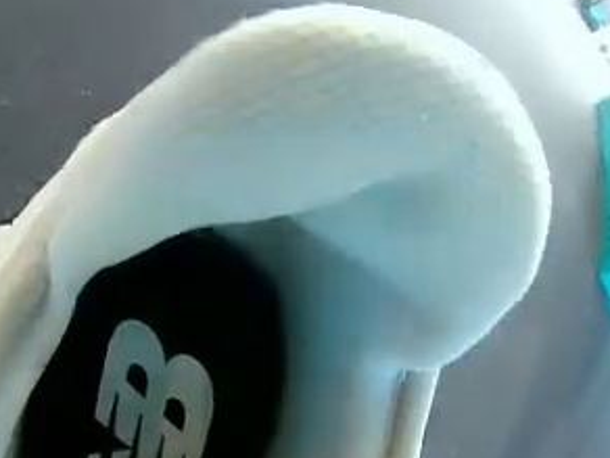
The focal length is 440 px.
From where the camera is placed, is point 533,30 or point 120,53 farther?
point 533,30

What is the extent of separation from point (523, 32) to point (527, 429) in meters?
0.36

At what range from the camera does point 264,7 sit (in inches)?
7.59

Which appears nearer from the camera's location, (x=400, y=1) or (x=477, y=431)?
(x=477, y=431)

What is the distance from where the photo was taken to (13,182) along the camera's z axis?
0.12 meters

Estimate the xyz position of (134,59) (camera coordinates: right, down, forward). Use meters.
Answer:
(-0.060, -0.067, 0.151)

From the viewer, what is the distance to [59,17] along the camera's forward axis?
0.14 meters

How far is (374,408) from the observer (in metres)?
0.10

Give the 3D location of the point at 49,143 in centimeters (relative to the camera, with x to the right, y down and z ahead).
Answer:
(-8.2, -3.2, 12.6)

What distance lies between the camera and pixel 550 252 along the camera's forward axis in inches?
10.96

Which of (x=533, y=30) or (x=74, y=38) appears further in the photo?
(x=533, y=30)

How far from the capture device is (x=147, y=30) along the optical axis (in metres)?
0.16

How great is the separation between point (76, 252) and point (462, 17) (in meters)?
0.34

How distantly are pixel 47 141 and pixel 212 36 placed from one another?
83mm

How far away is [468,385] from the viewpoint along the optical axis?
20.0 cm

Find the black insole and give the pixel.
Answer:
(151, 404)

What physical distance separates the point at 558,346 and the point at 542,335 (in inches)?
1.13

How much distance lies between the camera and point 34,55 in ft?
0.43
